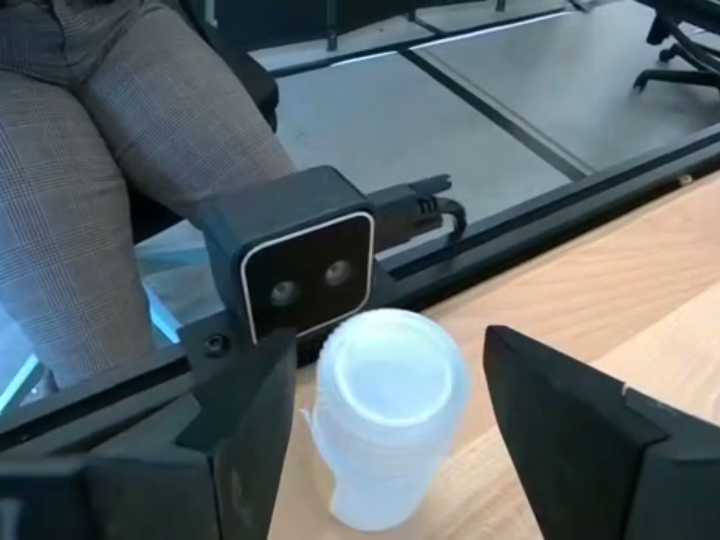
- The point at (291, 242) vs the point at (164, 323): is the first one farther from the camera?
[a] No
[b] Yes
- a
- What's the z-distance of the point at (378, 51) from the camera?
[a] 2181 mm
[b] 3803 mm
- a
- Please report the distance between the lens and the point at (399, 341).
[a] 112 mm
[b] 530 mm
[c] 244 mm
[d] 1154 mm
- a
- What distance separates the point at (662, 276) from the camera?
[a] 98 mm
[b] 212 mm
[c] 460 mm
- b
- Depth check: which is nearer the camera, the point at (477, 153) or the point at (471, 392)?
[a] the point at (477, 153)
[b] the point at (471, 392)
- b
